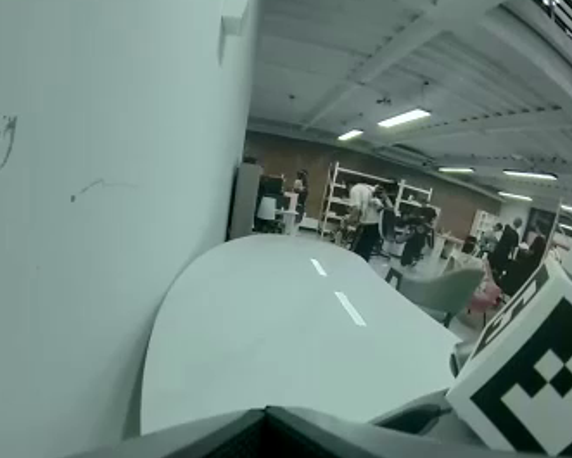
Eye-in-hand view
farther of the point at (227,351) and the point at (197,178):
point at (197,178)
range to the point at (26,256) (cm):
10.3
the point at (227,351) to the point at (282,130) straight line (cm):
504.2
